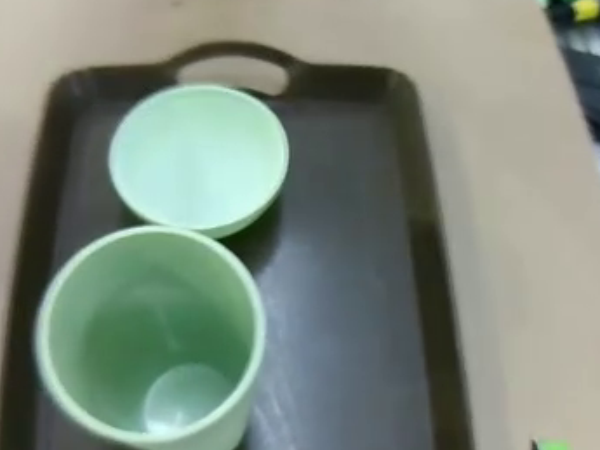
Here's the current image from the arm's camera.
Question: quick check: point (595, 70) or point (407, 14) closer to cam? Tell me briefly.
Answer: Point (407, 14), I think.

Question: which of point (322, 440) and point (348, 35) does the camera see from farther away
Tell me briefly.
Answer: Looks like point (348, 35).

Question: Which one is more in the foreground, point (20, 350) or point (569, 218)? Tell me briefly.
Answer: I'd say point (20, 350).

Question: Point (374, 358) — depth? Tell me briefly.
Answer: I'd say 39.8 cm.

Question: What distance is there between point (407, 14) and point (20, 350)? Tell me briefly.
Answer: The distance is about 43.4 cm.

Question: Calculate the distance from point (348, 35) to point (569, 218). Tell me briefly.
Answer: Estimated: 24.5 cm.

